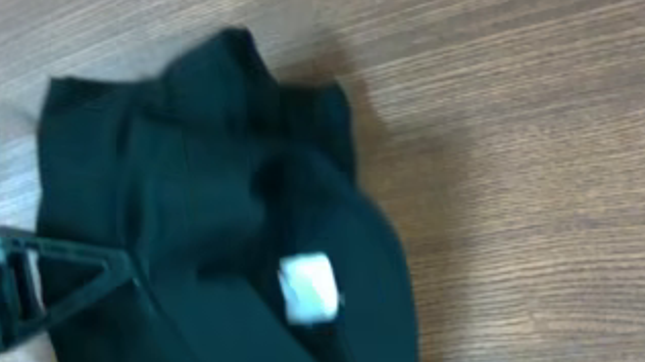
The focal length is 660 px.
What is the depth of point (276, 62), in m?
0.37
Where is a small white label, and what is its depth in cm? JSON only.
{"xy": [309, 291], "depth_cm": 28.5}
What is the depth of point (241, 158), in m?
0.26
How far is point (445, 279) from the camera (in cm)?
32.9
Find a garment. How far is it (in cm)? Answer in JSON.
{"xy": [196, 160], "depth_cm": 26.3}
